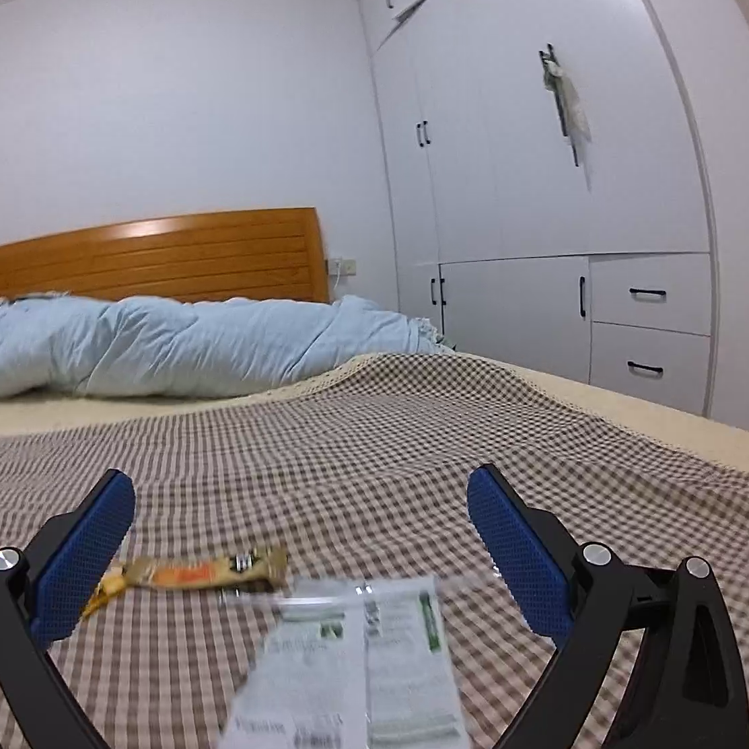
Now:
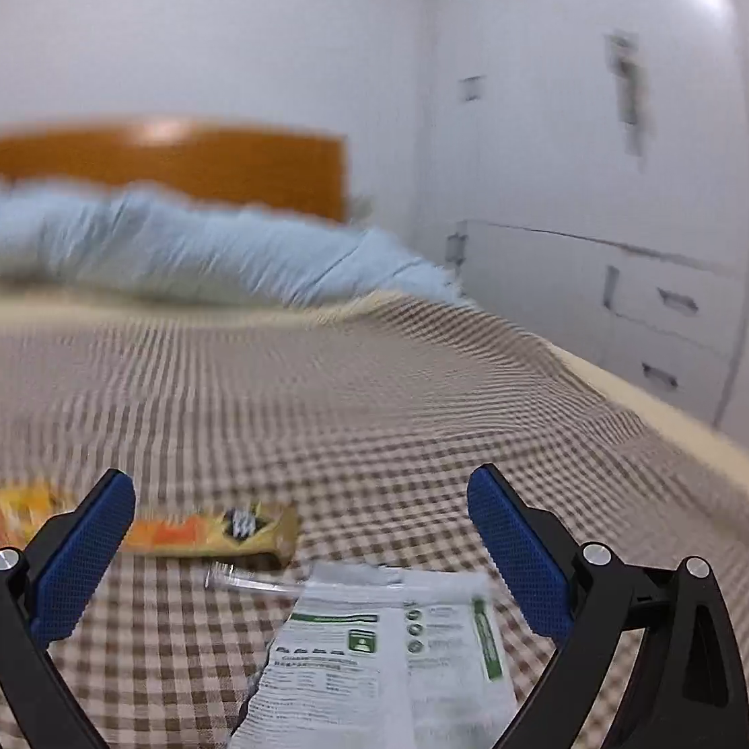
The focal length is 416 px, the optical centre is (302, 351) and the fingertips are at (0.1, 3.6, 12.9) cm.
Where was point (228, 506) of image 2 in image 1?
[234, 552]
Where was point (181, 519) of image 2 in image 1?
[198, 564]
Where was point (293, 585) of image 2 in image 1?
[283, 599]
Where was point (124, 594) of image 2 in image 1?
[134, 617]
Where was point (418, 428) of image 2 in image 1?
[392, 470]
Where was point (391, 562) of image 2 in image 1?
[361, 576]
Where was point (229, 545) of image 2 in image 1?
[234, 577]
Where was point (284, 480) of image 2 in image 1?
[276, 528]
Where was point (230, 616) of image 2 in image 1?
[237, 624]
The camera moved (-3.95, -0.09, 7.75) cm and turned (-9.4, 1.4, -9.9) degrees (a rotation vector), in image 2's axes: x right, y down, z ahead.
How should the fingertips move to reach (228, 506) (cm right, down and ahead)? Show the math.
Match in image 1: (234, 552)
Lens distortion: too large to triangulate
Depth by eye ≈ 25.0 cm
Right of the camera ≈ -4.7 cm
Down from the camera ≈ 9.9 cm
From the fingertips = (right, down, depth) - fingertips = (-4.7, 9.9, 25.0) - (0.1, 3.6, 12.9) = (-4.8, 6.3, 12.1) cm
Would closing now pinch that exact spot? no
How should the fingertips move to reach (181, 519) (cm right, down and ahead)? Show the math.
Match in image 1: (198, 564)
Lens distortion: too large to triangulate
Depth by eye ≈ 22.7 cm
Right of the camera ≈ -7.2 cm
Down from the camera ≈ 10.0 cm
From the fingertips = (right, down, depth) - fingertips = (-7.2, 10.0, 22.7) - (0.1, 3.6, 12.9) = (-7.3, 6.4, 9.8) cm
Would closing now pinch that exact spot? no
